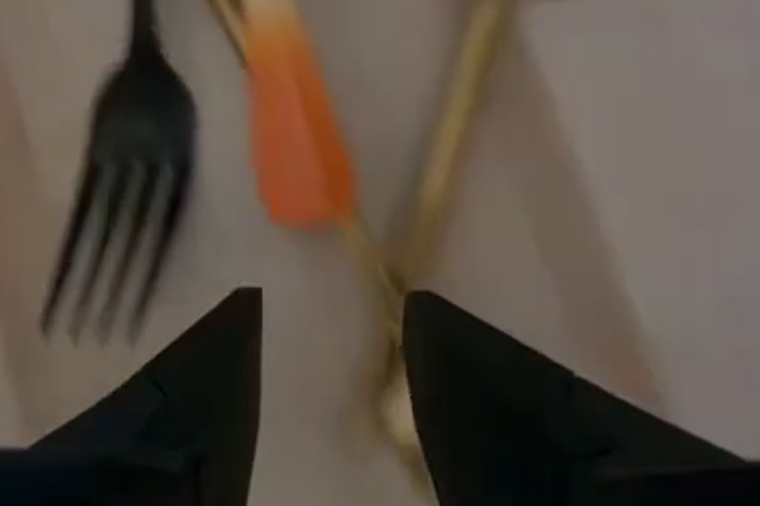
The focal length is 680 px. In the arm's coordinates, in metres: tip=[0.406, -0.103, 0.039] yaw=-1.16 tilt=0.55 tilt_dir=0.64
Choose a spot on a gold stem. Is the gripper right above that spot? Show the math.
Gold stem: at (459, 142)
Going straight down, the gripper lands at: (355, 331)
Gap right in the image ≈ 0.025 m
Gap up in the image ≈ 0.042 m
Image right, in the arm's axes = (cos(yaw), sin(yaw)) = (cos(-1.16), sin(-1.16)) = (0.399, -0.917)
Image up, in the arm's axes = (-sin(yaw), cos(yaw)) = (0.917, 0.399)
Move = gap right * image right + gap up * image up = 0.025 * (0.399, -0.917) + 0.042 * (0.917, 0.399) = (0.048, -0.006) m
Target = tip + move = (0.406, -0.103) + (0.048, -0.006) = (0.454, -0.109) m
Length of the move = sqrt(0.048^2 + (-0.006)^2) = 0.048 m
Lined up (within 0.02 m)? 0.048 >= 0.02, so no
